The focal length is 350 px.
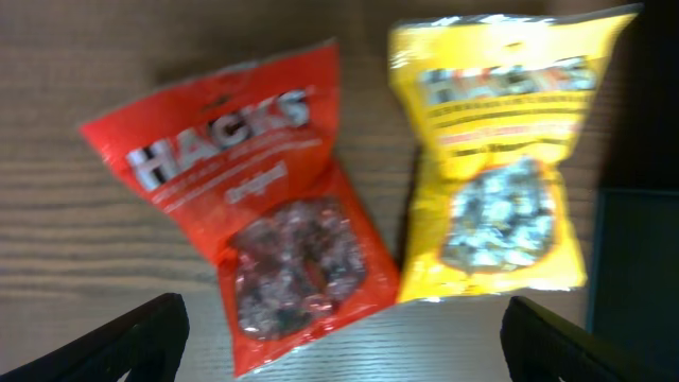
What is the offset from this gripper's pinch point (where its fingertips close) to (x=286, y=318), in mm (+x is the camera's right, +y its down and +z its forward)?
(-29, 35, 90)

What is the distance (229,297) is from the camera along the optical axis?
18.6 centimetres

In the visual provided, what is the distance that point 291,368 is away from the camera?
0.220 meters

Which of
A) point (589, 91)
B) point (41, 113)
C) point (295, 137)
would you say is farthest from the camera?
point (589, 91)

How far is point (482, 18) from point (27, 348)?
1.023ft

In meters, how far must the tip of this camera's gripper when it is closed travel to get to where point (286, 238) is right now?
0.087

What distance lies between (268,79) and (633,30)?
242 mm

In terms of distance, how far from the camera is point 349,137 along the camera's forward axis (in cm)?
21.2

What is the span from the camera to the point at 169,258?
0.676 ft

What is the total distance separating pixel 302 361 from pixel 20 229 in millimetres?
183

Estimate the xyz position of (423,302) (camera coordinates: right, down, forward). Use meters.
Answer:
(0.053, 0.073, 0.225)

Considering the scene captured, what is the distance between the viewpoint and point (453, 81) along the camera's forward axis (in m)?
0.172

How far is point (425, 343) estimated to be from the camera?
22.8cm

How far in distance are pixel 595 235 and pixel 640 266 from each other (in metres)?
0.034

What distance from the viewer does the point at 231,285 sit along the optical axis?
0.185 m

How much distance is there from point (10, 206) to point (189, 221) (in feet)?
0.399

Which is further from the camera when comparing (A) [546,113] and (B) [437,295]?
(B) [437,295]

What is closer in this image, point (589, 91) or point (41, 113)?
point (41, 113)

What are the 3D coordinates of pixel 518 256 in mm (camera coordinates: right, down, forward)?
(102, 38, 199)

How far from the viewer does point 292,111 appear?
17.5 cm

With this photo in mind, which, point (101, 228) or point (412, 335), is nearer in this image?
point (101, 228)

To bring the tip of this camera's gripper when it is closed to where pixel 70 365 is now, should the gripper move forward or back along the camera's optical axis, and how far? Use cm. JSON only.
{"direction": "back", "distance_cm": 3.7}

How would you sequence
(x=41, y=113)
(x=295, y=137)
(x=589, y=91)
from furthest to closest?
(x=589, y=91), (x=41, y=113), (x=295, y=137)

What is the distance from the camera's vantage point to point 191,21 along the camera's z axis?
0.197 m

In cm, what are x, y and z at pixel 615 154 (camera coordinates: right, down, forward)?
(18.6, -2.5, 23.1)

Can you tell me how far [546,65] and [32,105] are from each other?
280 millimetres

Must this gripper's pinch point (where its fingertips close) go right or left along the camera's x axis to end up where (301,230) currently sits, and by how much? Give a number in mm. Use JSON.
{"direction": "left", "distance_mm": 20}
